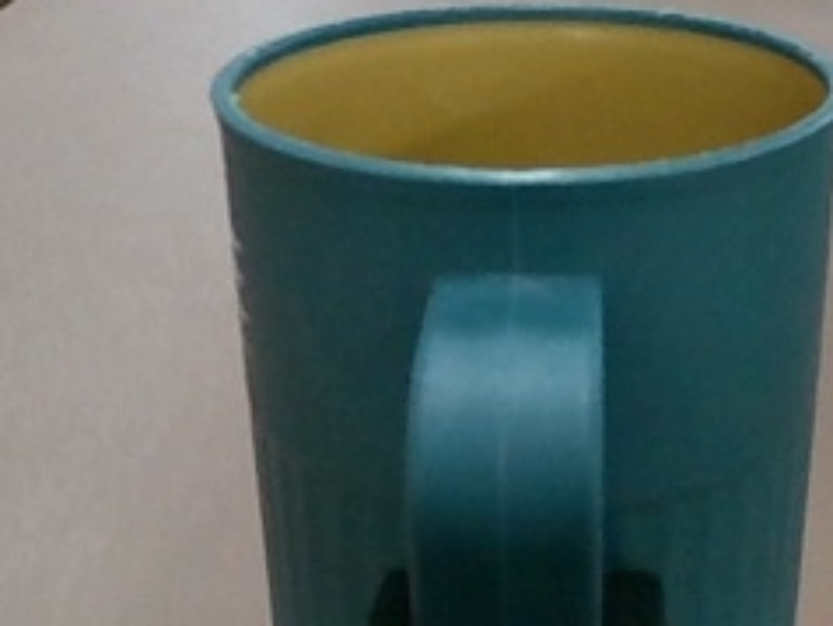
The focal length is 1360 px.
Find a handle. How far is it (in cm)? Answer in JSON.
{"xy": [502, 438], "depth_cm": 12.0}
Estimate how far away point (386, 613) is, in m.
0.15
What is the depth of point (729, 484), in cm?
15.2
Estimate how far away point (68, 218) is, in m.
0.43
